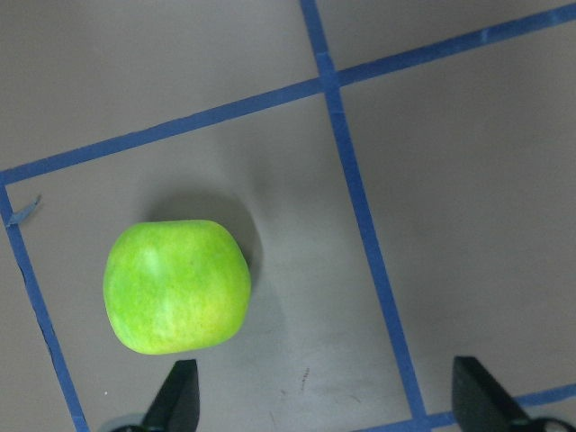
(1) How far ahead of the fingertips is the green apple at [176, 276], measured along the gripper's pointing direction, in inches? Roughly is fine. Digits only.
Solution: 2
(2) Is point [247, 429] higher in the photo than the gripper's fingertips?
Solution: no
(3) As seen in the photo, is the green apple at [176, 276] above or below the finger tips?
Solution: above
